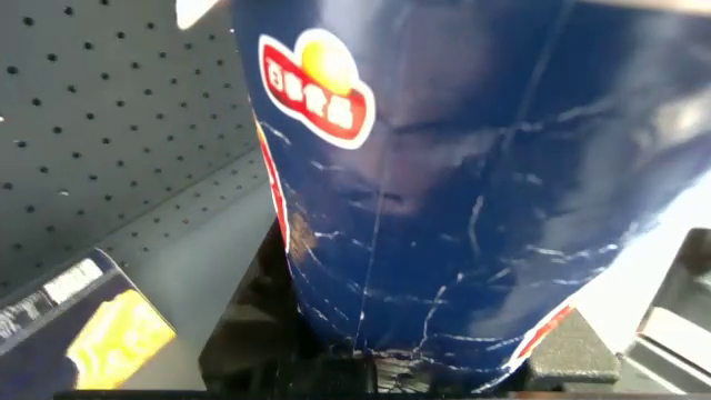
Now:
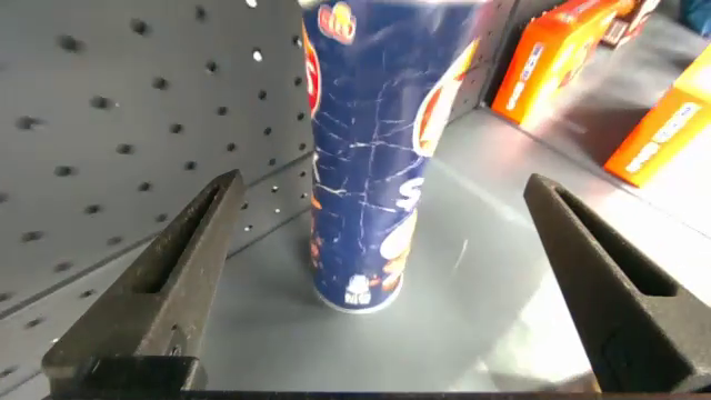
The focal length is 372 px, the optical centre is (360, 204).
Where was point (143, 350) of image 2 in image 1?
on the gripper
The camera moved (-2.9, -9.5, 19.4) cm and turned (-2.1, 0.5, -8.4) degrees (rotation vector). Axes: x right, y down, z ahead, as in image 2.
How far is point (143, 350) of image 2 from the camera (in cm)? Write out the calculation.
Same point in image 1: it moves with the camera, so can't triangulate
Depth by eye ≈ 6.9 cm
